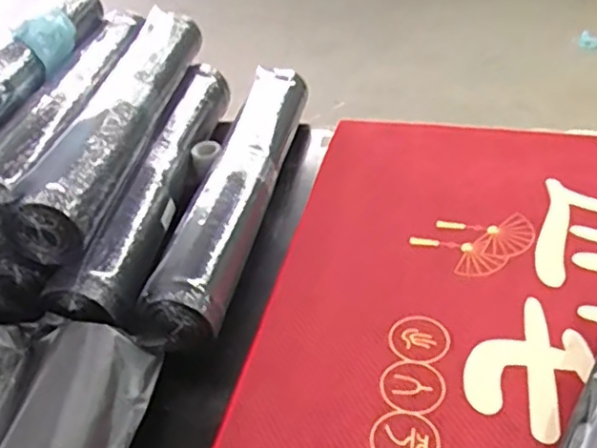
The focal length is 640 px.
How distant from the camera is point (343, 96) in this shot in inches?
89.50

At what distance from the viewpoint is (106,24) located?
1010 mm

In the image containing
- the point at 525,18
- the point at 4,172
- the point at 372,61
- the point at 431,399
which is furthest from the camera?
the point at 525,18

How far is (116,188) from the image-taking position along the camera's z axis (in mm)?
826

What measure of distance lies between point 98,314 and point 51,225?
0.379 ft

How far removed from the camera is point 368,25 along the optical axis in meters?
2.476

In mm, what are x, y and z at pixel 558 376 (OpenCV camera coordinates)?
(284, 167, 694)

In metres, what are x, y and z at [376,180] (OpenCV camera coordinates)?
(0.115, -0.064, 0.939)

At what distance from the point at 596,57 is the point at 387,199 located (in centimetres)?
180.3

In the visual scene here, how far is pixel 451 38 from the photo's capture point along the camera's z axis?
2448 mm

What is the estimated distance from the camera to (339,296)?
2.598ft

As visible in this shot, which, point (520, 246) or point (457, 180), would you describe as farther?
point (457, 180)

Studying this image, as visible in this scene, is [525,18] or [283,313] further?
[525,18]

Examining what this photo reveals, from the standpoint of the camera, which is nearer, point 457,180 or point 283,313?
point 283,313

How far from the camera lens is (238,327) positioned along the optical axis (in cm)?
78.5

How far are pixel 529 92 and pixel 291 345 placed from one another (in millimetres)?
1791

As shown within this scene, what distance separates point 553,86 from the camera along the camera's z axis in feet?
7.344

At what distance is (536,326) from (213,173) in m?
0.454

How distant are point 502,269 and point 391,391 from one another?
23.3 centimetres

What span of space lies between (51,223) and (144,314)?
150mm

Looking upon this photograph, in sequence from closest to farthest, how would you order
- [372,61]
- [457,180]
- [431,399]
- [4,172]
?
[431,399] < [4,172] < [457,180] < [372,61]

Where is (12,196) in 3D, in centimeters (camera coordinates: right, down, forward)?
(-32.3, -3.1, 71.9)

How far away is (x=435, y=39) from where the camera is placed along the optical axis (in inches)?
95.54
